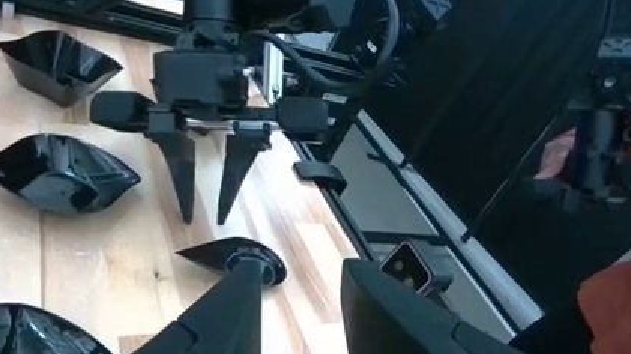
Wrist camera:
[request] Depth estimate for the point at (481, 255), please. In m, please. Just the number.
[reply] 2.22
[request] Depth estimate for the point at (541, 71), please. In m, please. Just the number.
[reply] 2.11
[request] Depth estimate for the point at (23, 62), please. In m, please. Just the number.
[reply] 0.43
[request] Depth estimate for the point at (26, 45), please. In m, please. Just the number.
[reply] 0.44
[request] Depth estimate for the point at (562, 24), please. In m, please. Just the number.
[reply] 2.05
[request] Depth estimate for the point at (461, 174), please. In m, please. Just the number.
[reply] 2.39
